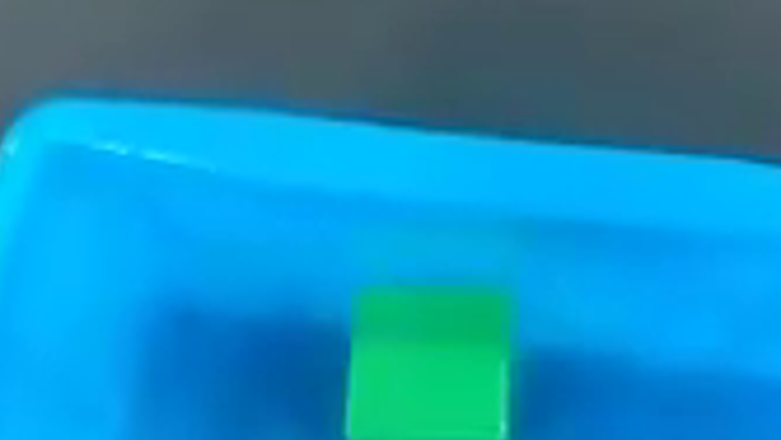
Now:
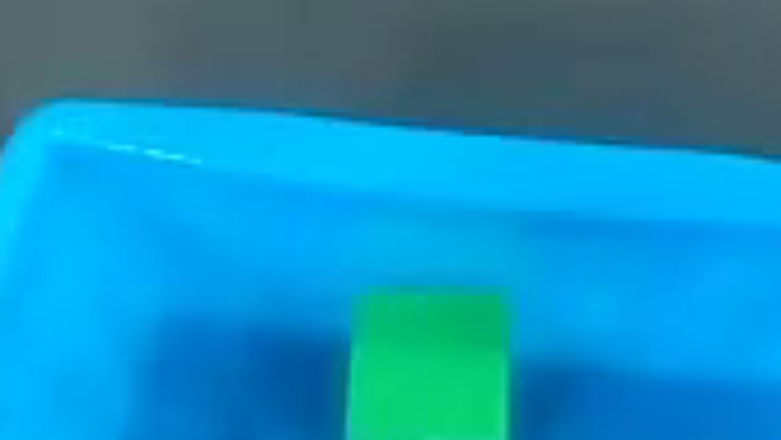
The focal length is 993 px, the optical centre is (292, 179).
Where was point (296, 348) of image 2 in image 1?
[296, 345]
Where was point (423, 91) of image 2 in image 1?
[424, 79]
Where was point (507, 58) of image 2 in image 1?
[510, 45]
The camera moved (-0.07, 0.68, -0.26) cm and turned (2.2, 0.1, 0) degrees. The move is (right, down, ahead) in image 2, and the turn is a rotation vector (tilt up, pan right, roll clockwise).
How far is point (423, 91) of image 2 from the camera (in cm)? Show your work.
Match in image 1: (424, 79)
Lens distortion: small
Corrected for the turn = (424, 79) rotated by (-2.2, -0.1, 0) degrees = (422, 117)
Shift in y = 117 − 91 = 26 px
Pixels from centre = 117 − 179 = -62 px
Depth = (focal length × move down − pixels from centre × move ahead) ÷ shift = (993 × 0.68 − (-62) × (-0.26)) ÷ 26 = (675.24 − 16.12) ÷ 26 = 659.12 ÷ 26 = 25.4 cm
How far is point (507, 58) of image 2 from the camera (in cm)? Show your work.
Match in image 1: (510, 45)
Lens distortion: small
Corrected for the turn = (510, 45) rotated by (-2.2, -0.1, 0) degrees = (507, 84)
Shift in y = 84 − 58 = 26 px
Pixels from centre = 84 − 179 = -95 px
Depth = (focal length × move down − pixels from centre × move ahead) ÷ shift = (993 × 0.68 − (-95) × (-0.26)) ÷ 26 = (675.24 − 24.7) ÷ 26 = 650.54 ÷ 26 = 25.0 cm
